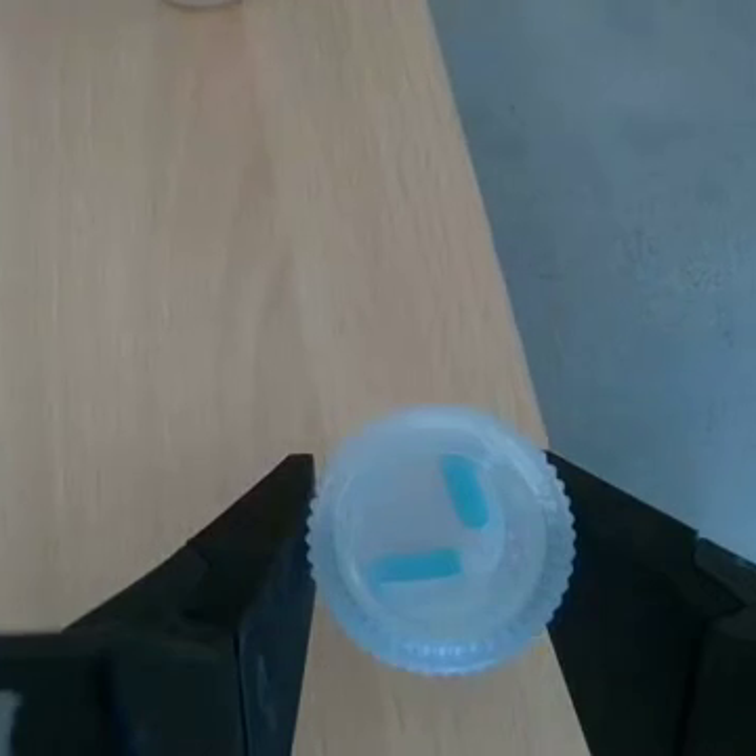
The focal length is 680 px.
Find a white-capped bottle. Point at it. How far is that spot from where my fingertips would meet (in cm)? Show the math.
Where the fingertips would meet: at (431, 490), depth ≈ 10.9 cm
White-capped bottle: at (439, 534), depth ≈ 8.0 cm
Forward = object depth - fingertip depth = 8.0 - 10.9 = -2.9 cm
Right of the fingertips ≈ -0.2 cm
Down from the fingertips ≈ 0.0 cm
Straight-line distance = √(forward² + right² + down²) = √((-2.9)² + (-0.2)² + 0.0²) = 2.9 cm
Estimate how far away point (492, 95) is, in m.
1.32
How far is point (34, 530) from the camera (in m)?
0.13
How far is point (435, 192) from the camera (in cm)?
16.1
